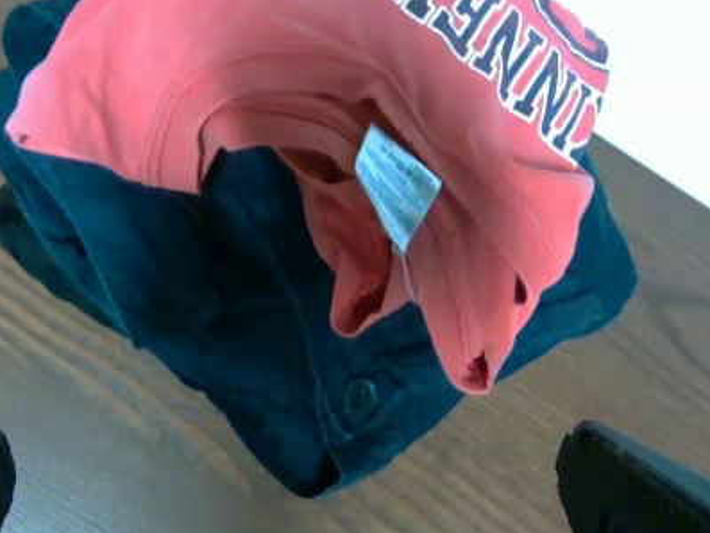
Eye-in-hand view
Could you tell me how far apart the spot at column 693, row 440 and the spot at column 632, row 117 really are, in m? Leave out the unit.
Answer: 0.234
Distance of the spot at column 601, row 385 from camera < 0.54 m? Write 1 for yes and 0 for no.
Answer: 1
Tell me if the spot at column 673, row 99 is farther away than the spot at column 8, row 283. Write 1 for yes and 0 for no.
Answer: 1
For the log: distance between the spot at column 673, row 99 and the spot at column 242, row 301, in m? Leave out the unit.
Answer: 0.351
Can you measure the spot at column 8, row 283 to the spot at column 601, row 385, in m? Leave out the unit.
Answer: 0.382
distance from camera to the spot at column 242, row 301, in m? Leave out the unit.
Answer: 0.233
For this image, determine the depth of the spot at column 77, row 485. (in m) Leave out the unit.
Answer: 0.288
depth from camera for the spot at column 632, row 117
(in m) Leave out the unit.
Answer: 0.451
